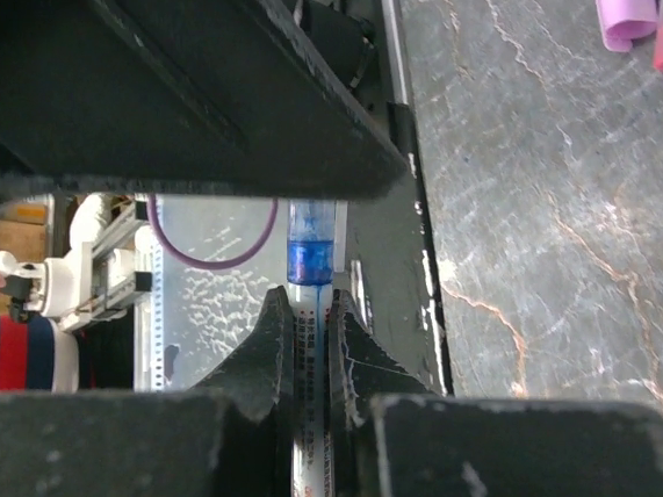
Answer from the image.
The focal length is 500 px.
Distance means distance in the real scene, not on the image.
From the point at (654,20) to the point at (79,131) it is 0.250 meters.
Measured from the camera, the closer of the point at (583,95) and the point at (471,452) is the point at (471,452).
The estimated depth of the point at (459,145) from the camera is 0.318 meters.
